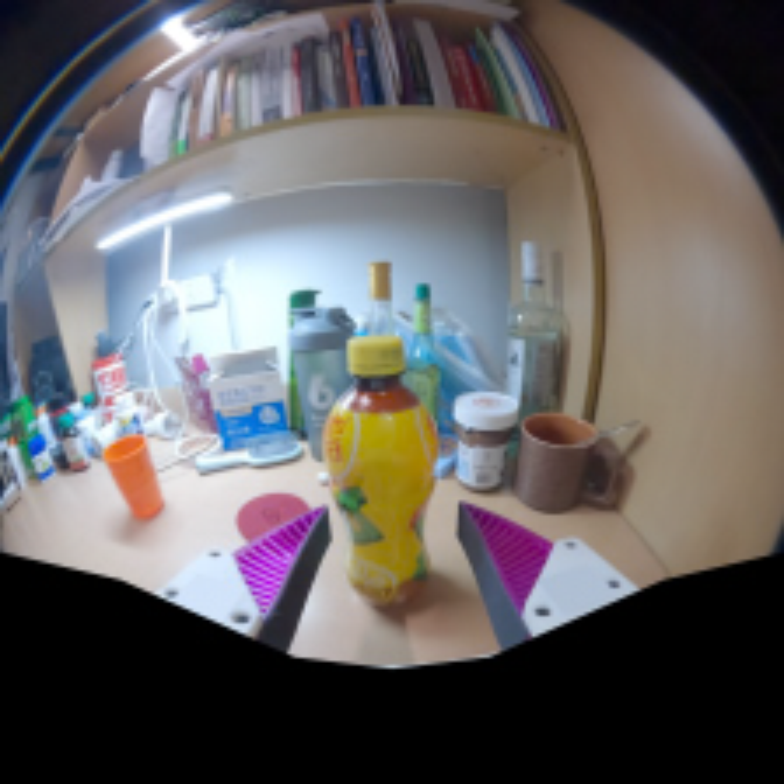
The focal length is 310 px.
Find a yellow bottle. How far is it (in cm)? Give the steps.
Position in the image: (379, 439)
Edges: (330, 470), (432, 470)
Size in the image = 432 - 330 = 102 px
Actual size: about 5.5 cm
Depth = focal length * actual size / size in the image = 310 * 5.5 / 102 = 16.7 cm
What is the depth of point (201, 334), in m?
0.655
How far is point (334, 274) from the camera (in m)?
0.641
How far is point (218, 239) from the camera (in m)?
0.586
